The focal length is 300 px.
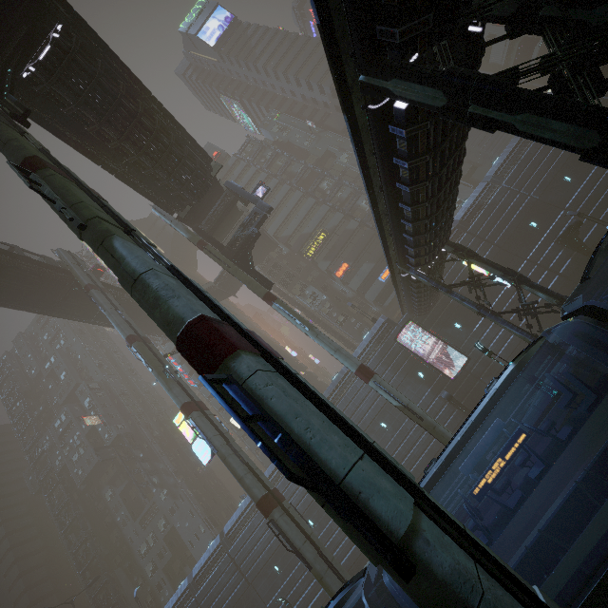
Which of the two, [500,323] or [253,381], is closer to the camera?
[253,381]

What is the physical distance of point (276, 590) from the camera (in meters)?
30.0

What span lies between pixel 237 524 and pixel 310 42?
79.2 m

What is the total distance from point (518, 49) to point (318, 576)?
277 feet

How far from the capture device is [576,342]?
8.41 metres

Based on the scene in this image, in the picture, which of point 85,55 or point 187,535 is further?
point 187,535

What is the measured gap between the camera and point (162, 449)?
5700 cm

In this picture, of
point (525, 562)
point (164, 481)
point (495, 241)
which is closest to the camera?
point (525, 562)

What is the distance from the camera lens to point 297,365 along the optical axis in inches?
2327

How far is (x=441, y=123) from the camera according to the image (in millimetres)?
8586

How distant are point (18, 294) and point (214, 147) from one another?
46.0 metres

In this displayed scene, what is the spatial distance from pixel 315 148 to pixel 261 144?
1106 centimetres

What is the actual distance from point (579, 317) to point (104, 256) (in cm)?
1129

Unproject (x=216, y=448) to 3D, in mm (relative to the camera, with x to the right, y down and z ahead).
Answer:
(-6219, 10254, 21516)

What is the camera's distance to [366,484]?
398cm

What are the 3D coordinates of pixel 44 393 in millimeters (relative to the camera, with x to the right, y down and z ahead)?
(-59561, 20580, 69688)

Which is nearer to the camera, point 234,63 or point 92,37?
point 92,37

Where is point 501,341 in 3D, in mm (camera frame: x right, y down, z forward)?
(18227, 3470, 28109)

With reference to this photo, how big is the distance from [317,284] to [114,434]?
151ft

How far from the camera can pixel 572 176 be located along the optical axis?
29.6m

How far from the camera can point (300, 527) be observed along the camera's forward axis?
63.4ft

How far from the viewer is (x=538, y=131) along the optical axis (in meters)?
6.06

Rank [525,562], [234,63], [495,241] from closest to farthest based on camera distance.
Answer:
[525,562] → [495,241] → [234,63]
